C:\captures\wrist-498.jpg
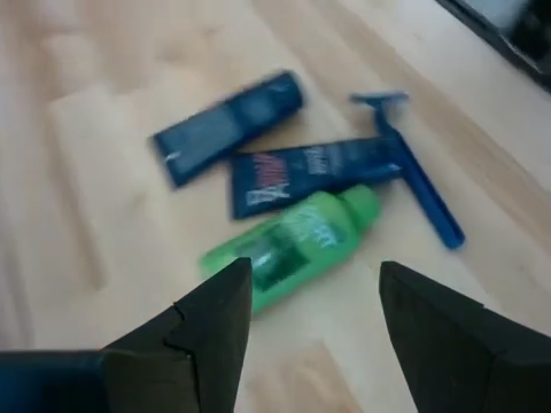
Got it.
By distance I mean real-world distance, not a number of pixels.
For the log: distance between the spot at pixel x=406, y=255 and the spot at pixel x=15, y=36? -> approximately 0.385 meters
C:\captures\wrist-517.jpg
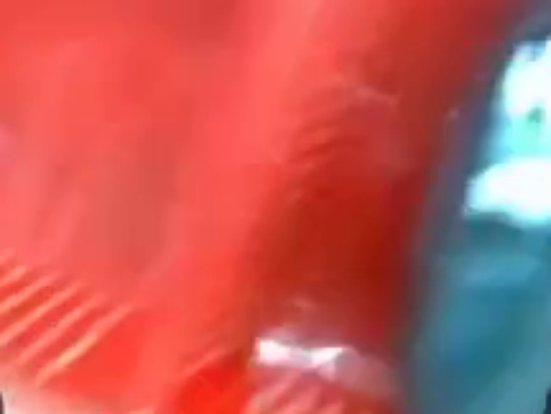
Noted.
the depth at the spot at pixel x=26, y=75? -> approximately 0.218 meters
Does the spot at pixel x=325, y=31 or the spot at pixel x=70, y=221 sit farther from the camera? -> the spot at pixel x=70, y=221
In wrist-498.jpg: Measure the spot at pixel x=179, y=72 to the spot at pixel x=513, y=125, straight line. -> approximately 0.284 meters
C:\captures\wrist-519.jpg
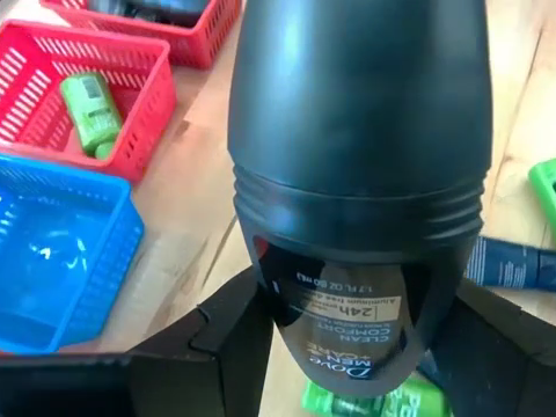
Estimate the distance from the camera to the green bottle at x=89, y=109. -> approximately 0.325 meters
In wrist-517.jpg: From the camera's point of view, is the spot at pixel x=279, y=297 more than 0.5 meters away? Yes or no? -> no
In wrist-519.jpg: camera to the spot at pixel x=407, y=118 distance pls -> approximately 0.057 meters
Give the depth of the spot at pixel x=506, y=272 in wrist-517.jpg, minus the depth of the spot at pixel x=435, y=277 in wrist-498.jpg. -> -0.061 meters
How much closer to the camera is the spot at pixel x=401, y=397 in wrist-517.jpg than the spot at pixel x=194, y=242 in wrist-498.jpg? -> 0.057 meters
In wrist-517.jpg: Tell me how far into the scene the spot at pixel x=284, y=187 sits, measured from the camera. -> approximately 0.199 meters
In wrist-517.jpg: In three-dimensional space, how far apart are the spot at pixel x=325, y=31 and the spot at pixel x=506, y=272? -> approximately 0.066 meters
